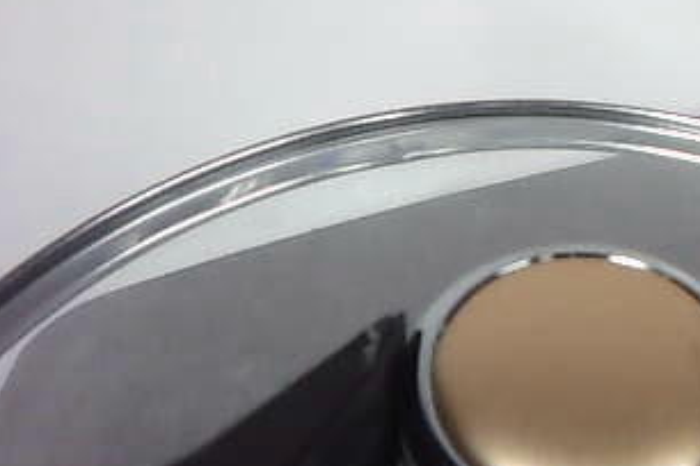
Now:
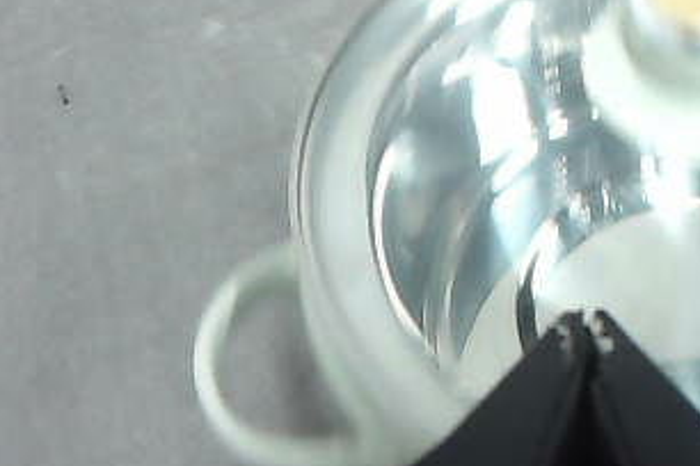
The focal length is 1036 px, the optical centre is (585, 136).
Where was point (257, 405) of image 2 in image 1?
out of view
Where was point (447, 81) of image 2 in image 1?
out of view
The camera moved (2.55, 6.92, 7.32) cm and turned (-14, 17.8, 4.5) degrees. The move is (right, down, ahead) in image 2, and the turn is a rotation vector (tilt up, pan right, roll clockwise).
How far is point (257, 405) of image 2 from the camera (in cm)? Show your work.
Same point in image 1: out of view, so can't triangulate
Depth ≈ 40.6 cm
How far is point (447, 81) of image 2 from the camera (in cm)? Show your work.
Same point in image 1: out of view, so can't triangulate
Depth ≈ 35.1 cm
